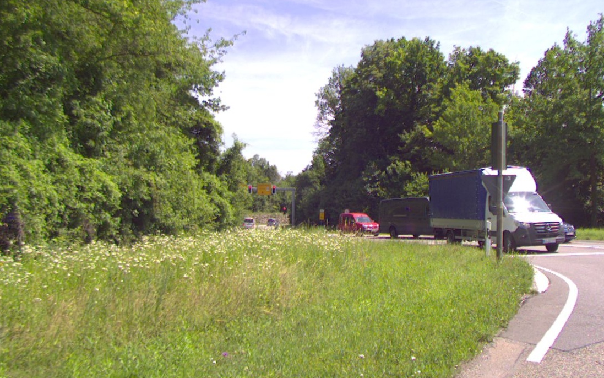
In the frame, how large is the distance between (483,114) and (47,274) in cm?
4726

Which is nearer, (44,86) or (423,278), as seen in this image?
(423,278)

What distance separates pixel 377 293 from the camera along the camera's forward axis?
9.18m

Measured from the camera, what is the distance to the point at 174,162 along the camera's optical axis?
1849cm

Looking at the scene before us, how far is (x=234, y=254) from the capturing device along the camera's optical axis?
9985 millimetres

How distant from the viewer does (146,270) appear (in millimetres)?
8459

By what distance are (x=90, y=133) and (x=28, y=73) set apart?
7.04 feet

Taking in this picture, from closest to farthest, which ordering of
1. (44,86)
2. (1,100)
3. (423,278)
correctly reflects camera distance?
(423,278)
(1,100)
(44,86)

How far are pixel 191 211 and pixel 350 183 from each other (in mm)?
50097

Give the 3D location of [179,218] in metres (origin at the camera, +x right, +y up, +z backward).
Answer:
(-4.89, -1.12, -21.56)

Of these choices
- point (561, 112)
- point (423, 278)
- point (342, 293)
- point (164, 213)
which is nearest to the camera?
point (342, 293)

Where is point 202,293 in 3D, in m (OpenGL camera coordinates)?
(-1.53, -1.55, -8.33)

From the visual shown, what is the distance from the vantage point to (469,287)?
8489mm

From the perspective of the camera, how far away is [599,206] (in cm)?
4650

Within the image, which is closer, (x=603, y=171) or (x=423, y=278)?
(x=423, y=278)

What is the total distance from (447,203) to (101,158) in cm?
1512

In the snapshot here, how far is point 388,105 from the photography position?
7142cm

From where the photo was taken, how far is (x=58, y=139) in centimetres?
1313

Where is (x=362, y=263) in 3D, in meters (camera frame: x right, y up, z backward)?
(1.53, -1.82, -13.95)

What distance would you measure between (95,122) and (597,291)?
41.3ft

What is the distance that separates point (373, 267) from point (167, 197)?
777cm

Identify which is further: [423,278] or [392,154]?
[392,154]

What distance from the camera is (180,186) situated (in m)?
20.7
